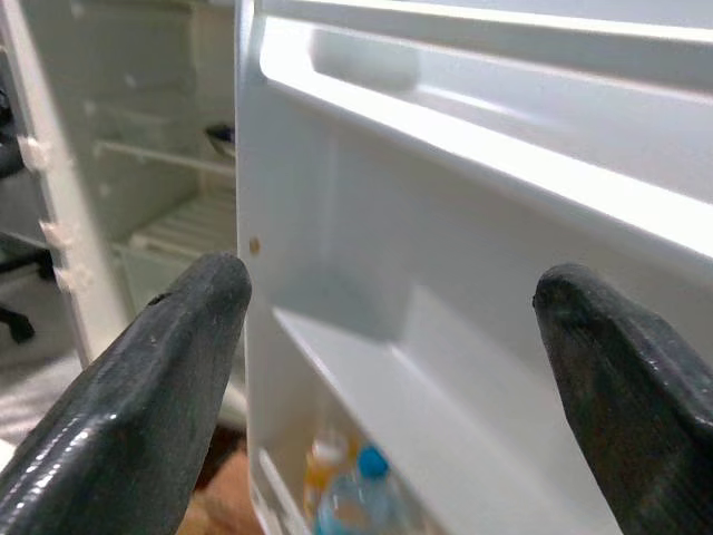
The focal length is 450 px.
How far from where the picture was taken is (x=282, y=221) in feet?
1.250

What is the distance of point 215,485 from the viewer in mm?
689

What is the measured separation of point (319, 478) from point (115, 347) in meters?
0.447

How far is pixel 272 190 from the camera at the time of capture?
366 mm

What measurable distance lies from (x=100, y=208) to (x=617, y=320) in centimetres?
78.6

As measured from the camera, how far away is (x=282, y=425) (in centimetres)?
50.8

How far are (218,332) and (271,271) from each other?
1.058ft

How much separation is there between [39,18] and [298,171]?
0.453m

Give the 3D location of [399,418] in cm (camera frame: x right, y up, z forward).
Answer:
(3.1, -11.1, 32.2)

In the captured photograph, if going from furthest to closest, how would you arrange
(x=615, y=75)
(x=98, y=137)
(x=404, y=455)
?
(x=98, y=137) → (x=404, y=455) → (x=615, y=75)

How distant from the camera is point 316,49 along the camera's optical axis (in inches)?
11.93

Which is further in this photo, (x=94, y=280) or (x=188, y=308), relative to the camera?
(x=94, y=280)

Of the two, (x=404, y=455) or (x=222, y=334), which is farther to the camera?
(x=404, y=455)

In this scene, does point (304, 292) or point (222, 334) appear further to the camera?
point (304, 292)

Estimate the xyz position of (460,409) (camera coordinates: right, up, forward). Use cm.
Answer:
(7.5, -10.5, 32.4)

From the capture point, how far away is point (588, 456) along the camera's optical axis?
0.082 m

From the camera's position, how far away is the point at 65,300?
719 mm

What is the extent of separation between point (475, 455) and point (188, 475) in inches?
10.36

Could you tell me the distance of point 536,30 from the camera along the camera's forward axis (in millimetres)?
157

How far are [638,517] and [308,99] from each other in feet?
0.925

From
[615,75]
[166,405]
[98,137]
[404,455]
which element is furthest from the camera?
[98,137]

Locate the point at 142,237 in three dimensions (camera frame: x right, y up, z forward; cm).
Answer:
(-35.0, 4.1, 73.7)

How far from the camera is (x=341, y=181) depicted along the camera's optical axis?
14.30 inches
